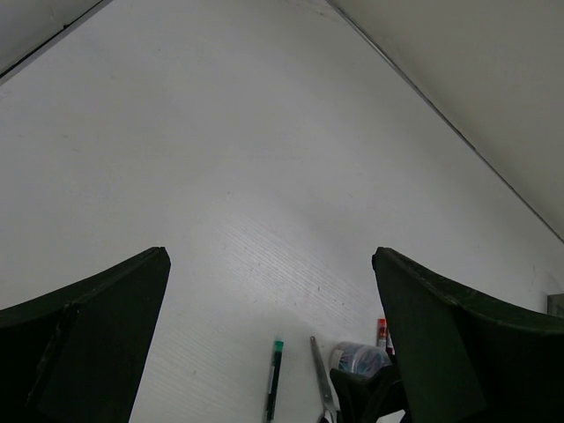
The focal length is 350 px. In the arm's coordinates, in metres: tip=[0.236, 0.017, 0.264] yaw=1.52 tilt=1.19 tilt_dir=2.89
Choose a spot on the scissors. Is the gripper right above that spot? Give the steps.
Scissors: pixel (330, 410)
Where the gripper would land: (175, 284)
Gap right in the picture ≈ 0.193 m
Gap up in the picture ≈ -0.149 m
Picture right, in the arm's axes = (cos(yaw), sin(yaw)) = (cos(1.52), sin(1.52)) = (0.051, 0.999)
Picture up, in the arm's axes = (-sin(yaw), cos(yaw)) = (-0.999, 0.051)
Move = gap right · picture right + gap up · picture up = 0.193 · (0.051, 0.999) + (-0.149) · (-0.999, 0.051) = (0.159, 0.185) m
Target = tip + move = (0.236, 0.017) + (0.159, 0.185) = (0.395, 0.202) m
Length of the move = √(0.159² + 0.185²) = 0.244 m
Lined up (within 0.02 m)? 0.244 ≥ 0.02, so no
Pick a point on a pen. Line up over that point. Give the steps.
Pen: pixel (278, 345)
Where the gripper would land: (175, 284)
Gap right in the picture ≈ 0.124 m
Gap up in the picture ≈ -0.070 m
Picture right, in the arm's axes = (cos(yaw), sin(yaw)) = (cos(1.52), sin(1.52)) = (0.051, 0.999)
Picture up, in the arm's axes = (-sin(yaw), cos(yaw)) = (-0.999, 0.051)
Move = gap right · picture right + gap up · picture up = 0.124 · (0.051, 0.999) + (-0.070) · (-0.999, 0.051) = (0.076, 0.120) m
Target = tip + move = (0.236, 0.017) + (0.076, 0.120) = (0.312, 0.137) m
Length of the move = √(0.076² + 0.120²) = 0.142 m
Lined up before the move (within 0.02 m)? 0.142 ≥ 0.02, so no
